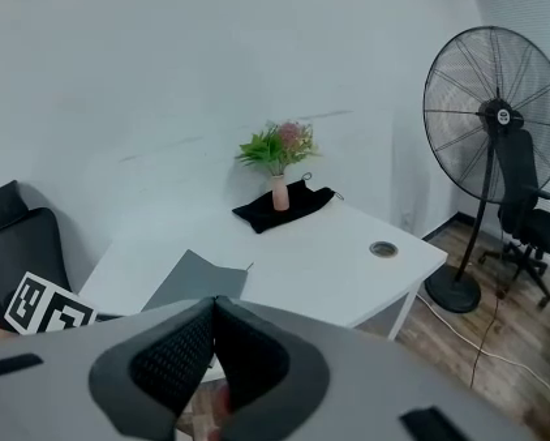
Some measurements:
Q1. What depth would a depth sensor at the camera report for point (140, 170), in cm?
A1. 57.0

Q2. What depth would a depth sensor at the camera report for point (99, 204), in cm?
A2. 54.3

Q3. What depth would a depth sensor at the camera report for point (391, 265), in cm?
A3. 41.9

